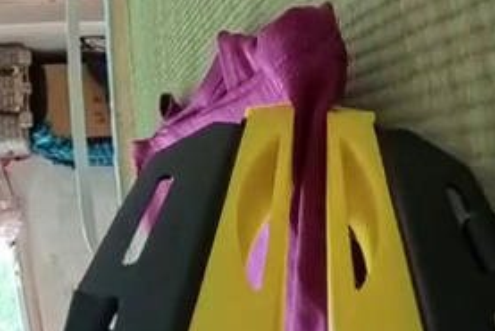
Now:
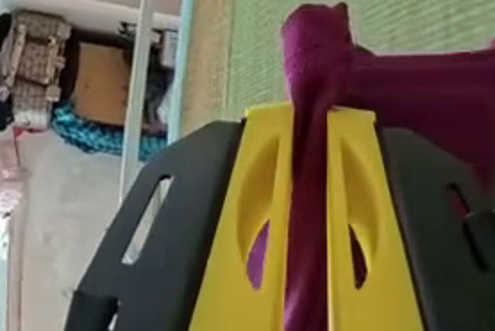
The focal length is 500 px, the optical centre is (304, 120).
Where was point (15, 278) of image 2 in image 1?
[32, 303]
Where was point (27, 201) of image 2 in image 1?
[28, 227]
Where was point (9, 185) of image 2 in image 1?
[8, 215]
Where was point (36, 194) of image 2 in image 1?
[35, 218]
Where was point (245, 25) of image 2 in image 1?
[137, 30]
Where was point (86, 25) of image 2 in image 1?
[45, 48]
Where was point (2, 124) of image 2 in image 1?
out of view
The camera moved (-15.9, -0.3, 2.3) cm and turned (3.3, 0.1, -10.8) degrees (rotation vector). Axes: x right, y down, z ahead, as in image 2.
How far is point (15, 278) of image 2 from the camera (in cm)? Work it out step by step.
In image 1: (32, 303)
Lens distortion: too large to triangulate
Depth ≈ 282.9 cm
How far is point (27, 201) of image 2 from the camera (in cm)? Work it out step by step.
In image 1: (28, 227)
Lens distortion: too large to triangulate
Depth ≈ 288.3 cm
